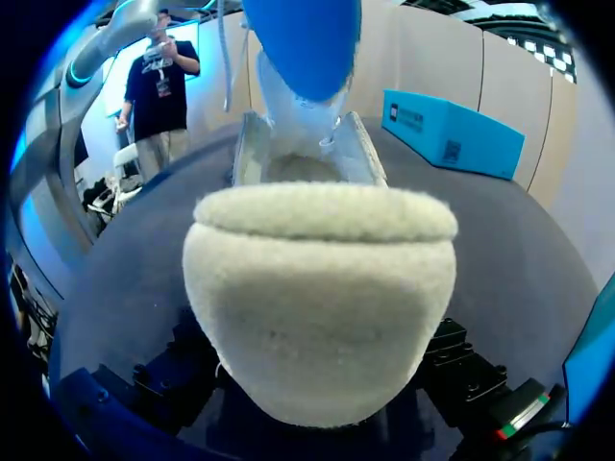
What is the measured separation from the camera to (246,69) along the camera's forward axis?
4.229 ft

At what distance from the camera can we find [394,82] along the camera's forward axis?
4.201ft

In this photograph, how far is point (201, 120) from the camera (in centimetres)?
152.2

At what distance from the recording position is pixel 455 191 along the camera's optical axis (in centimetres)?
27.4

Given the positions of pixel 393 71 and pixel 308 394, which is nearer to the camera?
pixel 308 394

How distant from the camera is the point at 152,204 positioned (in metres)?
0.26

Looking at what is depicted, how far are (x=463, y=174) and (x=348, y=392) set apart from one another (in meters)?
0.45

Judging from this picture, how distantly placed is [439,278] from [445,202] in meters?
0.26

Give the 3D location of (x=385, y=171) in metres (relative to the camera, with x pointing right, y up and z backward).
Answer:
(0.107, 0.108, -0.312)

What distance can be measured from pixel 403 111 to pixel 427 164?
0.20 m

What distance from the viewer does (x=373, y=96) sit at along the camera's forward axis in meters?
1.36

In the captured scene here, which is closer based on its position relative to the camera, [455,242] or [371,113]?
[455,242]

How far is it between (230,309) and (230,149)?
1.625ft

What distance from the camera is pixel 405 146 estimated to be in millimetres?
440

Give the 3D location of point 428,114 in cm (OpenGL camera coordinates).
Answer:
(22.6, 25.7, -32.8)

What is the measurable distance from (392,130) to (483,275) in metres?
0.52

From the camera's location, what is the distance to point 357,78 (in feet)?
4.05

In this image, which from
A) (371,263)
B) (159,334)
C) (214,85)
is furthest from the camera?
(214,85)

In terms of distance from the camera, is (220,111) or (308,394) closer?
(308,394)

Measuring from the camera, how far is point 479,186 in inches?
11.81

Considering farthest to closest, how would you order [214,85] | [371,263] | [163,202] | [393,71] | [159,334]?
[214,85], [393,71], [163,202], [159,334], [371,263]

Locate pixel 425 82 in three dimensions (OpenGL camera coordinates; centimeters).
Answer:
(90.0, 133.3, -119.4)

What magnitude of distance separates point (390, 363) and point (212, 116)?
2.21 m
